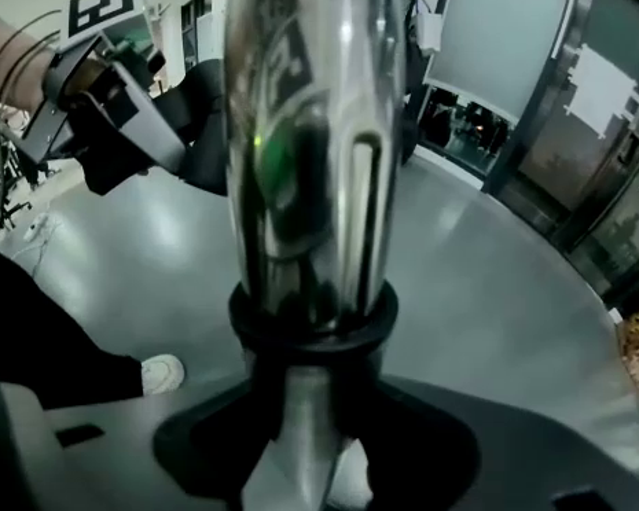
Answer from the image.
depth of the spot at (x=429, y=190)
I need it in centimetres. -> 137.1 centimetres
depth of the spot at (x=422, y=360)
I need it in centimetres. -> 57.0 centimetres
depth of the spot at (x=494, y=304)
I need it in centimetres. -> 76.8 centimetres
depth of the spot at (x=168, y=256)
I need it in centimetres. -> 71.2 centimetres
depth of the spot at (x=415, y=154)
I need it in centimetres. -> 187.0 centimetres
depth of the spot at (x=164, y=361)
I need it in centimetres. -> 44.5 centimetres
